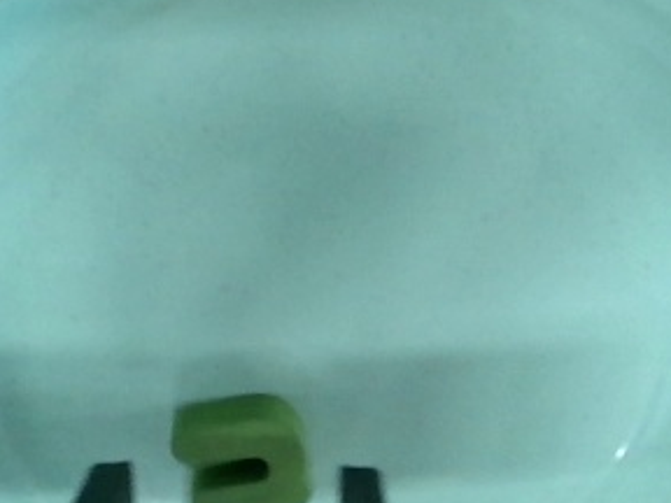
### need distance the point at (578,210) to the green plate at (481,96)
About 1.1 in, straight-line.

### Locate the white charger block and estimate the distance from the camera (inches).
No white charger block in view, so I can't say.

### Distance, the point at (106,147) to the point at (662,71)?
That's roughly 3.6 in.

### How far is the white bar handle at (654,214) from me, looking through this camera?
I don't see the white bar handle anywhere in the frame.

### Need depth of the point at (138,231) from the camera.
I'd say 6.0 in.

